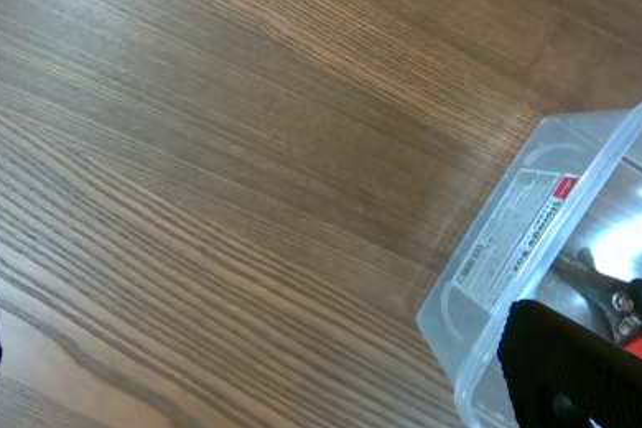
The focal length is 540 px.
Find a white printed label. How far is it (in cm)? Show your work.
Pixel: (537, 193)
Opposite edges: (469, 297), (551, 171)
Size in pixels = sqrt((551 - 469)^2 + (297 - 171)^2) = 150 px
Actual size ≈ 8.0 cm
Depth = focal length * actual size / size in pixels = 540 * 8.0 / 150 = 28.8 cm
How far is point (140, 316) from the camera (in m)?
0.341
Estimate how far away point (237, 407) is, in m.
0.346
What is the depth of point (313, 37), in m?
0.334
